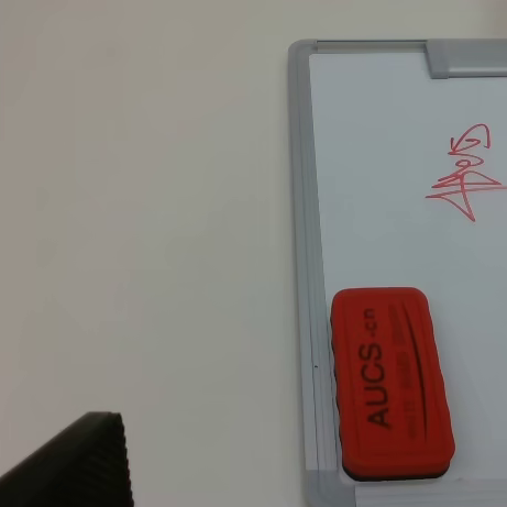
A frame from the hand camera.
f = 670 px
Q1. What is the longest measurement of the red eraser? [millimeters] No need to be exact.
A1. 113 mm.

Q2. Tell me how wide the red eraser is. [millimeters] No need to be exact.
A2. 58 mm.

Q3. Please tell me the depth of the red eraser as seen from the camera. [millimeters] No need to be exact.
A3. 361 mm.

